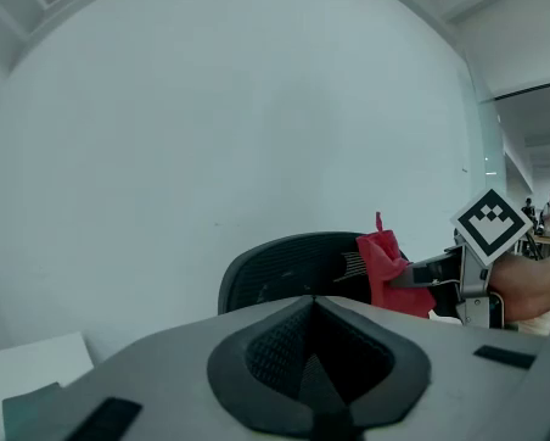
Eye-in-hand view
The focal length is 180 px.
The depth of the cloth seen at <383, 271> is 221 millimeters.
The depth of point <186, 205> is 465 millimeters.
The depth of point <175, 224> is 463 millimeters.
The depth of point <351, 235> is 267 millimeters.
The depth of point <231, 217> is 493 millimeters.
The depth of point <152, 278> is 458 millimeters.
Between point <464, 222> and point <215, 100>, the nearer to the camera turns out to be point <464, 222>.
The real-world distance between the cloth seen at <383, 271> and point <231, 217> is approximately 386 millimeters.
